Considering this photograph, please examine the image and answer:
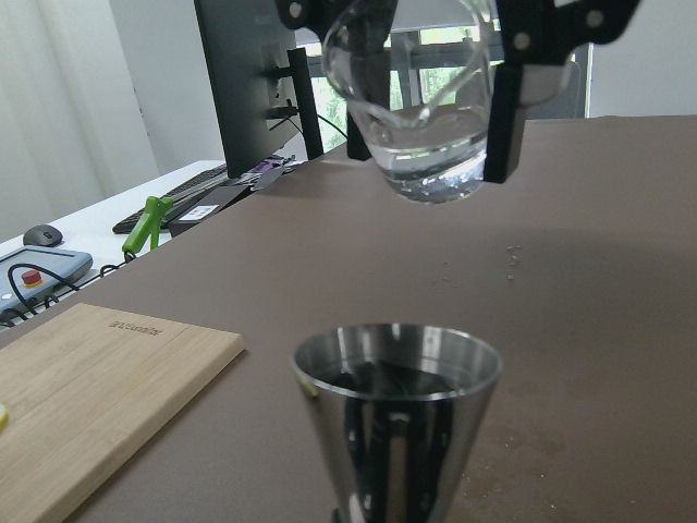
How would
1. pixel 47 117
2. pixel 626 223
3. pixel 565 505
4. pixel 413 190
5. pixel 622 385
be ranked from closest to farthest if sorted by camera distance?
pixel 413 190
pixel 565 505
pixel 622 385
pixel 626 223
pixel 47 117

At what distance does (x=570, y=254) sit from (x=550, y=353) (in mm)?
198

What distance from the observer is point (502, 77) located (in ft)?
0.51

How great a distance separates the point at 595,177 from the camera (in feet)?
2.65

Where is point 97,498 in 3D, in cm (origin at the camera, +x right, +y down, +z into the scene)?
(-17.2, 16.0, 34.5)

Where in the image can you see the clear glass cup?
(419, 121)

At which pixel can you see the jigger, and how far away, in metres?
[398, 409], 0.139 metres

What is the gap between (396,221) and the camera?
74.2 centimetres

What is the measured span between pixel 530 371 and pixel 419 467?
25.5cm

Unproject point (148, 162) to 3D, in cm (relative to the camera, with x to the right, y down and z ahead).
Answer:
(-92.8, -47.0, 234.4)

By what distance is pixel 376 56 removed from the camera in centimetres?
15.9

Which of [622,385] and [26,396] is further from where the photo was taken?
[26,396]

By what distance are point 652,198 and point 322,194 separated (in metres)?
0.51

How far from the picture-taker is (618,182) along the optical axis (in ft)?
2.52

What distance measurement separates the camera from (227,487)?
341mm

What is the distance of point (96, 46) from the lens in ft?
7.05

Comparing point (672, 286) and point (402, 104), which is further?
point (672, 286)

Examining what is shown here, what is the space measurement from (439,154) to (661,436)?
0.28 metres

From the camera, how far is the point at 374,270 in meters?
0.60
